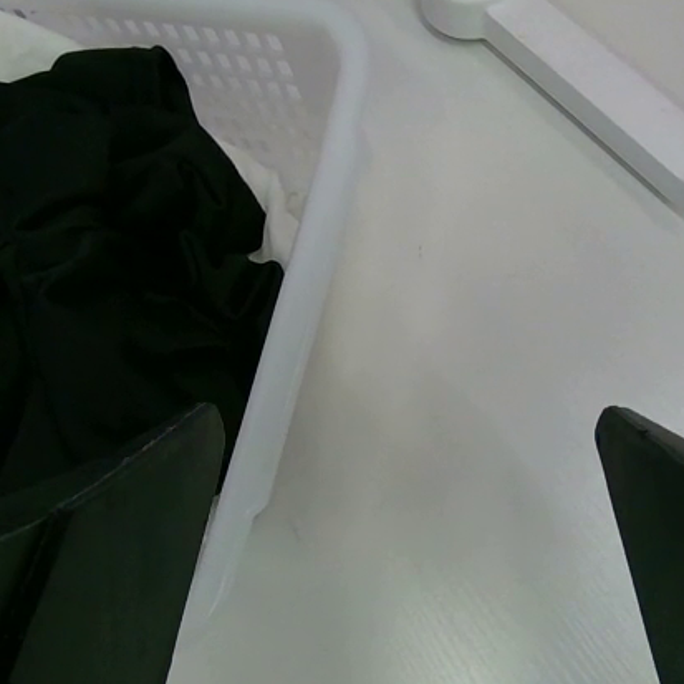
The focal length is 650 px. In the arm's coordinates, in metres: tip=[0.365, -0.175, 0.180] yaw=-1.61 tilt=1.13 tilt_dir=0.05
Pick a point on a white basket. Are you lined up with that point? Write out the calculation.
White basket: pixel (272, 62)
Spot straight below the gripper: (484, 471)
Gap right in the image ≈ -0.083 m
Gap up in the image ≈ 0.175 m
Image right, in the arm's axes = (cos(yaw), sin(yaw)) = (cos(-1.61), sin(-1.61)) = (-0.039, -0.999)
Image up, in the arm's axes = (-sin(yaw), cos(yaw)) = (0.999, -0.039)
Move = gap right * image right + gap up * image up = -0.083 * (-0.039, -0.999) + 0.175 * (0.999, -0.039) = (0.178, 0.076) m
Goal = tip + move = (0.365, -0.175) + (0.178, 0.076) = (0.543, -0.099) m
Length of the move = sqrt(0.178^2 + 0.076^2) = 0.194 m
Lined up (within 0.02 m)? 0.194 >= 0.02, so no
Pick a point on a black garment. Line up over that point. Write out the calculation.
Black garment: pixel (80, 295)
Spot straight below the gripper: (484, 471)
Gap right in the image ≈ -0.127 m
Gap up in the image ≈ 0.052 m
Image right, in the arm's axes = (cos(yaw), sin(yaw)) = (cos(-1.61), sin(-1.61)) = (-0.039, -0.999)
Image up, in the arm's axes = (-sin(yaw), cos(yaw)) = (0.999, -0.039)
Move = gap right * image right + gap up * image up = -0.127 * (-0.039, -0.999) + 0.052 * (0.999, -0.039) = (0.057, 0.125) m
Goal = tip + move = (0.365, -0.175) + (0.057, 0.125) = (0.422, -0.050) m
Length of the move = sqrt(0.057^2 + 0.125^2) = 0.137 m
Lined up already (within 0.02 m)? 0.137 >= 0.02, so no
